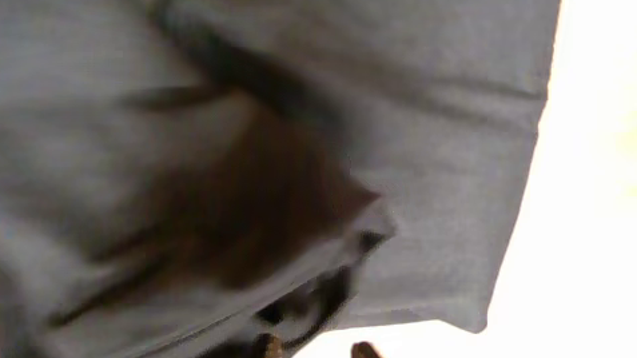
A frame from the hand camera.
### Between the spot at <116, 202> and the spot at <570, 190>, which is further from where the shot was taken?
The spot at <570, 190>.

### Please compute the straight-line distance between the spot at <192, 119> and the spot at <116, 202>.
About 5.6 centimeters.

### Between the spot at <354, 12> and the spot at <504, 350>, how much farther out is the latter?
About 10.0 centimeters.

